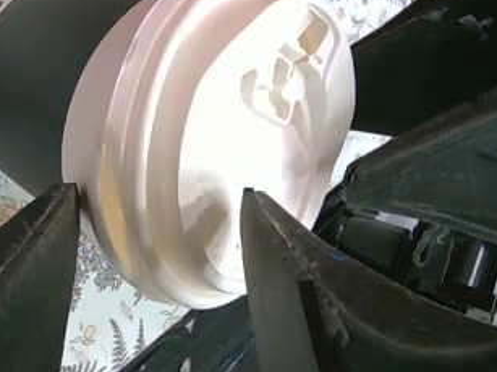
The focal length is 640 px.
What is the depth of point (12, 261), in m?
0.095
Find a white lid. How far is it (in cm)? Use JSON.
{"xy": [230, 97], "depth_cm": 14.6}
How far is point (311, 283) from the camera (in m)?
0.087
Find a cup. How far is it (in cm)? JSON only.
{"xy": [169, 97], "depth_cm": 13.7}
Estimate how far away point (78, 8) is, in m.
0.179
